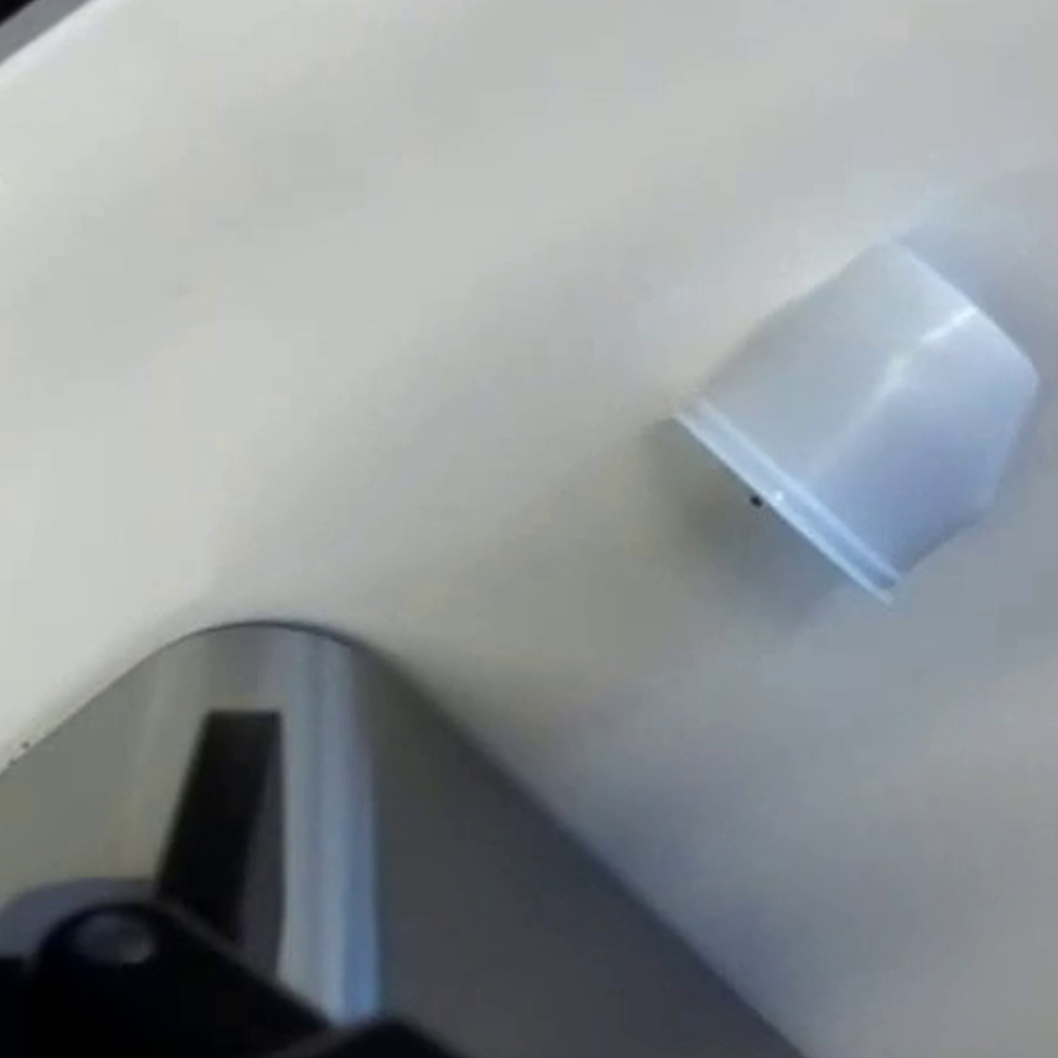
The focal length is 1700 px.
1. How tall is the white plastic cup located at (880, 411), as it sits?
4.4 cm
